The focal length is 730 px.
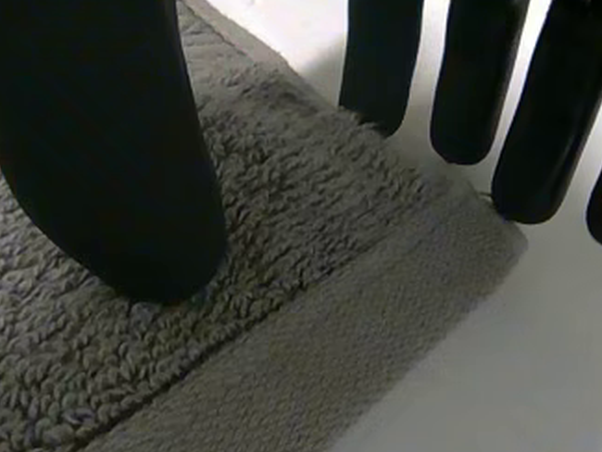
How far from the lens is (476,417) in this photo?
113mm

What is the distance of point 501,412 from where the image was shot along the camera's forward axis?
115 mm

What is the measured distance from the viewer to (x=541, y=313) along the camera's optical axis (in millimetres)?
134

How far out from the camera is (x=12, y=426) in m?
0.097

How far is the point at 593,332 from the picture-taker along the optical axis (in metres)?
0.133

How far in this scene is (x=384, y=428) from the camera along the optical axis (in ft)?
0.355

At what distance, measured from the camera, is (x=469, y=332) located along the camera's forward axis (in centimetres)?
12.7

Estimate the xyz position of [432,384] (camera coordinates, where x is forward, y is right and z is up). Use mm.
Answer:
(116, 21, -26)

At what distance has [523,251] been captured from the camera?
0.146m

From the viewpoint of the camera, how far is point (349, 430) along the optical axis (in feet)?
0.351
